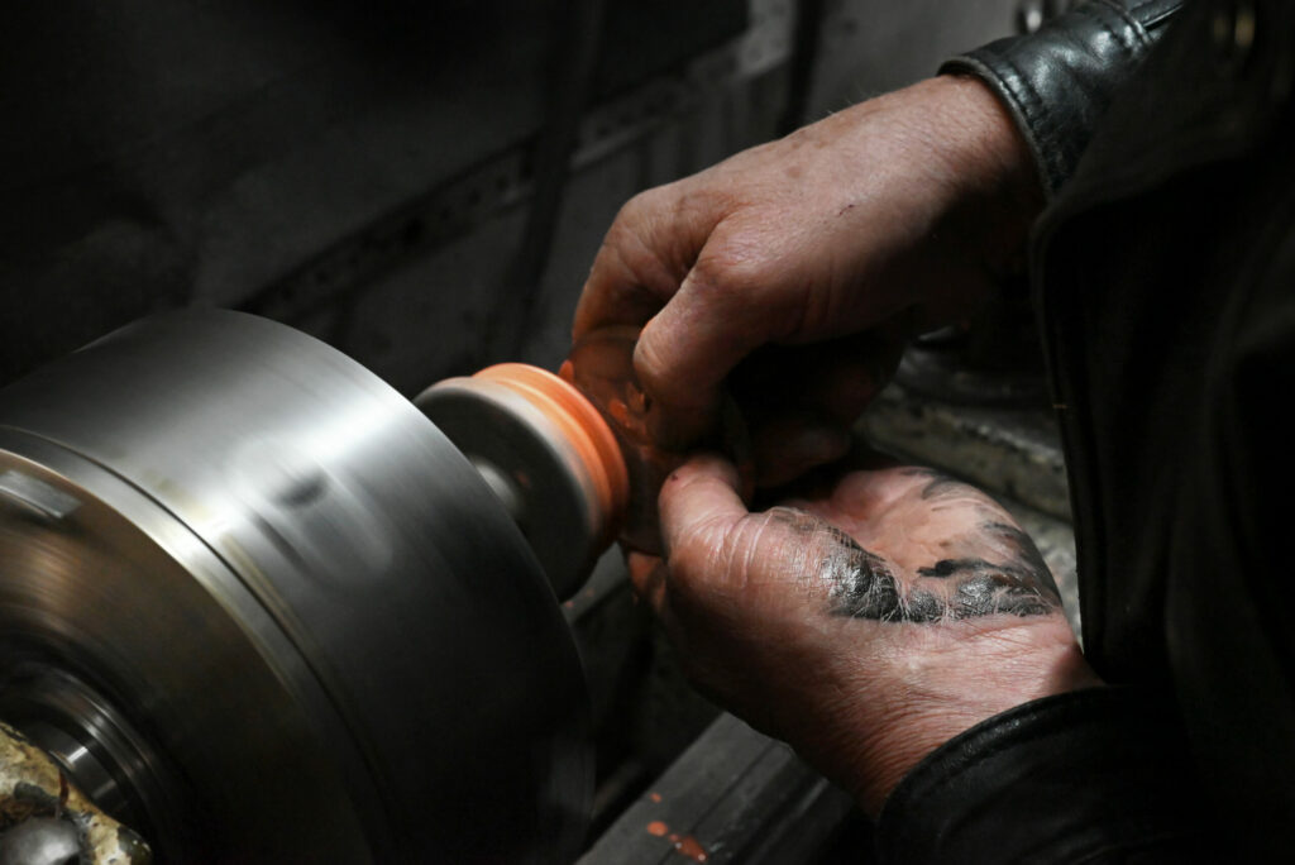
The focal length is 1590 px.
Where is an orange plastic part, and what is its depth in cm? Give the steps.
Position in the image: (574, 431)
Edge pixels: (521, 364), (627, 502)
Size in the image = √((627 − 521)² + (502 − 364)²) = 174 px
Actual size ≈ 4.4 cm
Depth = focal length × actual size / size in the image = 1590 × 4.4 / 174 = 40.2 cm
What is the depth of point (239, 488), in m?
0.319
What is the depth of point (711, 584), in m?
0.370
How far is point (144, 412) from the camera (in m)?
0.327
